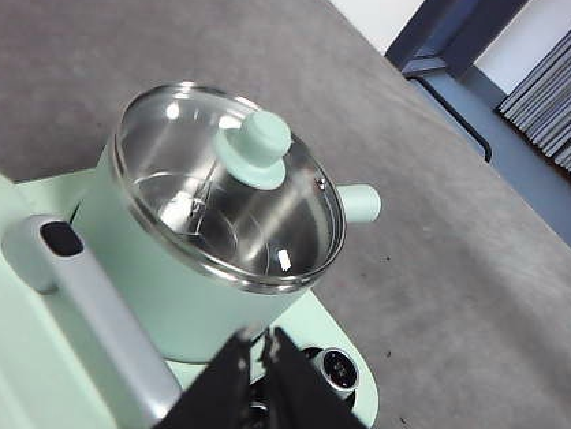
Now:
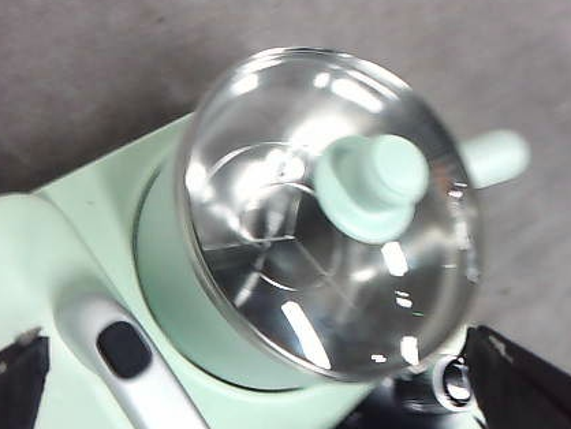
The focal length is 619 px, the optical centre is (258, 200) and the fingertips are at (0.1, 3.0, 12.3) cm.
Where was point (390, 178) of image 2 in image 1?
[265, 129]
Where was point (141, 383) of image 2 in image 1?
[75, 262]
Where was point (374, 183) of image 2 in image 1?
[255, 134]
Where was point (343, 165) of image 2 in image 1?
[234, 137]
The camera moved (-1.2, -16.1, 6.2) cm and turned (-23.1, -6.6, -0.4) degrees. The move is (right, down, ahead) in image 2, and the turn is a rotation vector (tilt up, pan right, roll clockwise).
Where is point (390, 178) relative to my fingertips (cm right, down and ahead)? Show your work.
Same point in image 1: (265, 129)
Lens distortion: small
With the camera's turn undone = (265, 129) rotated by (23.1, 6.6, 0.4) degrees = (346, -154)
Shift in y = -154 − 178 = -332 px
Pixels from centre = -154 − 200 = -354 px
Depth = (focal length × move down − pixels from centre × move ahead) ÷ shift = (619 × (-16.1) − (-354) × 6.2) ÷ (-332) = (-9965.9 − (-2194.8)) ÷ (-332) = -7771.1 ÷ (-332) = 23.4 cm
Right of the camera = (x − centre x) × depth ÷ focal length = (390 − 258) × 23.4 ÷ 619 = 5.0 cm
Down from the camera = (y − centre y) × depth ÷ focal length = (178 − 200) × 23.4 ÷ 619 = -0.8 cm
Offset = (right, down, depth) − fingertips = (5.0, -0.8, 23.4) − (0.1, 3.0, 12.3) = (4.9, -3.8, 11.1) cm
Would the fingertips close on that exact spot? no
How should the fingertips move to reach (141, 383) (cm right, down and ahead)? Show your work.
Same point in image 1: (75, 262)
Lens distortion: small
With the camera's turn undone = (75, 262) rotated by (23.1, 6.6, 0.4) degrees = (146, 7)
Shift in y = 7 − 383 = -376 px
Pixels from centre = 7 − 200 = -193 px
Depth = (focal length × move down − pixels from centre × move ahead) ÷ shift = (619 × (-16.1) − (-193) × 6.2) ÷ (-376) = (-9965.9 − (-1196.6)) ÷ (-376) = -8769.3 ÷ (-376) = 23.3 cm
Right of the camera = (x − centre x) × depth ÷ focal length = (141 − 258) × 23.3 ÷ 619 = -4.4 cm
Down from the camera = (y − centre y) × depth ÷ focal length = (383 − 200) × 23.3 ÷ 619 = 6.9 cm
Offset = (right, down, depth) − fingertips = (-4.4, 6.9, 23.3) − (0.1, 3.0, 12.3) = (-4.5, 3.9, 11.0) cm
Would the fingertips close on that exact spot? no
